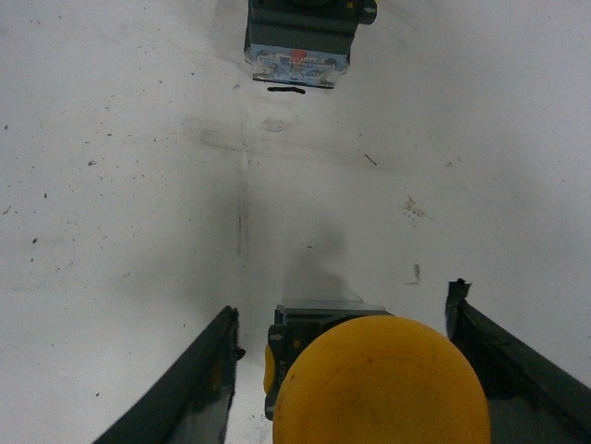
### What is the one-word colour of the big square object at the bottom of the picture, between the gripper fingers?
Round

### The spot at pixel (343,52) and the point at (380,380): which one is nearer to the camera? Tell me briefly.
The point at (380,380) is nearer.

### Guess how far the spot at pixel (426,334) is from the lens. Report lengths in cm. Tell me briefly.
I'd say 6.7 centimeters.

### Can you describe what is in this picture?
A gripper's dark fingers sit on either side of a round orange object over a scuffed pale surface, with a dark object that has a clear edge at the top.

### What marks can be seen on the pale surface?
Dark specks, scuffs and scratches

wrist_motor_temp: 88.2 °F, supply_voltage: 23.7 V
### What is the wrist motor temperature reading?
88.2 °F

